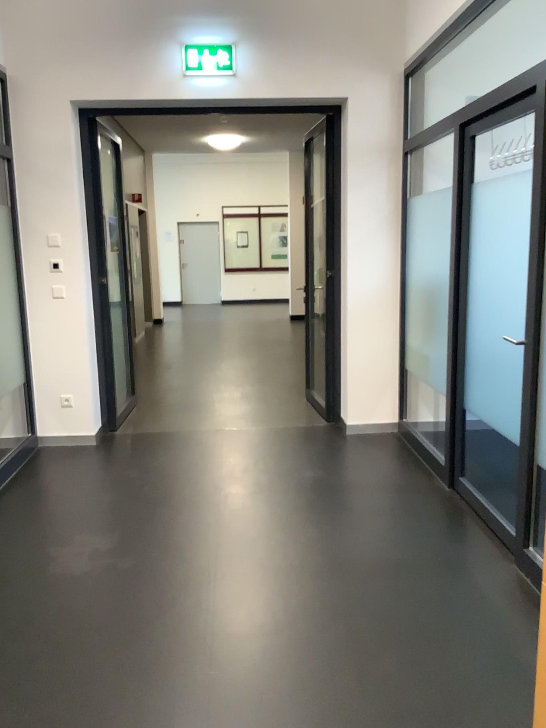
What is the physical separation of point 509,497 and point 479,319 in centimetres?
107

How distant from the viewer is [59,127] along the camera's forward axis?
439cm

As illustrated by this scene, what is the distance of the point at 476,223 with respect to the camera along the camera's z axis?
11.4ft

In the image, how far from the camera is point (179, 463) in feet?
14.1

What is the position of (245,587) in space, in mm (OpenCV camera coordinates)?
(-119, 959, 2782)

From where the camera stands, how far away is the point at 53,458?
4494 millimetres

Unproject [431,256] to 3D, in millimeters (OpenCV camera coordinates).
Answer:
(1134, -768, 4601)

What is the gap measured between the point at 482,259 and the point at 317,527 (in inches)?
66.4

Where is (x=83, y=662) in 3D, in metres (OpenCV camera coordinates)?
(-0.68, 1.06, 2.30)

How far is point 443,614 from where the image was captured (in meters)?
2.54

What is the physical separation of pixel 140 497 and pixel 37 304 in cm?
173

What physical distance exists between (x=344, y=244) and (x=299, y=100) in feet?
3.45

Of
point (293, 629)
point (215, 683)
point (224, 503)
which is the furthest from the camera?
point (224, 503)

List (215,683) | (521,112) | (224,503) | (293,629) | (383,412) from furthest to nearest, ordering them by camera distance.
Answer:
(383,412) → (224,503) → (521,112) → (293,629) → (215,683)

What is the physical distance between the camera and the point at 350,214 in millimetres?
4642

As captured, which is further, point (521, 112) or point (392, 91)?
point (392, 91)

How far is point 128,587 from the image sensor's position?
2790 millimetres

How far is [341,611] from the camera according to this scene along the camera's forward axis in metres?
2.59

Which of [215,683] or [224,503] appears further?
[224,503]

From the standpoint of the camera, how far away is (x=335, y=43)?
14.3 ft

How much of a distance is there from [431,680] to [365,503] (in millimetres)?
1481

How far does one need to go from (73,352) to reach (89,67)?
1.95 m

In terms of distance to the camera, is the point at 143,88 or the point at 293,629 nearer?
the point at 293,629
